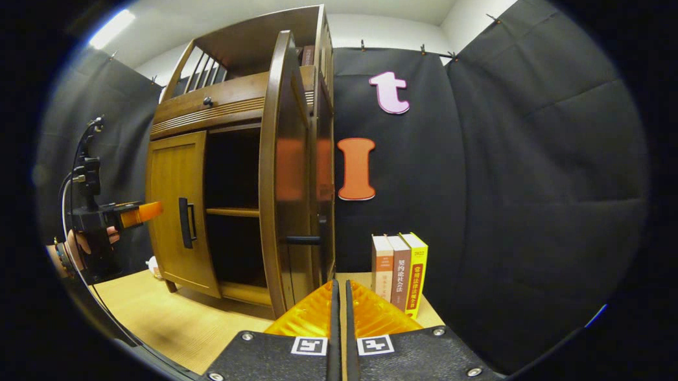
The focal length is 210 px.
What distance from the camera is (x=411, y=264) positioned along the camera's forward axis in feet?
1.338

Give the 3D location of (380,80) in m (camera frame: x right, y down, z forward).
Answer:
(0.211, -0.634, 0.907)

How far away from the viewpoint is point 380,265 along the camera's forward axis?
41.8 cm

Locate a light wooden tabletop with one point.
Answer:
(182, 322)

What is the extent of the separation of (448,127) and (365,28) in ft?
4.688

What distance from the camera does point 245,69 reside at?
2.705ft

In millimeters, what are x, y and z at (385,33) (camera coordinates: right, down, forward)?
(420, -1576, 1294)

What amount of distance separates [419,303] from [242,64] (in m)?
1.320

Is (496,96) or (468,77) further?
(468,77)

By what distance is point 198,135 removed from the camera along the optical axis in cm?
41.9

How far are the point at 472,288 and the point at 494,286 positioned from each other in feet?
0.470

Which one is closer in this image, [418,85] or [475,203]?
[475,203]

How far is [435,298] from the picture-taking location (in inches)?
32.49

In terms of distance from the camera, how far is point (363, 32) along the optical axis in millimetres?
1291

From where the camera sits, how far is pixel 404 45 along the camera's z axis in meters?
1.220

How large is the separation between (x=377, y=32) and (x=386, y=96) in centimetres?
114.0

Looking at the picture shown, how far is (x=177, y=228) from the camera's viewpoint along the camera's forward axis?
1.409 feet

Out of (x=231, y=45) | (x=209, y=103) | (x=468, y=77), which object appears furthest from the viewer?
(x=468, y=77)
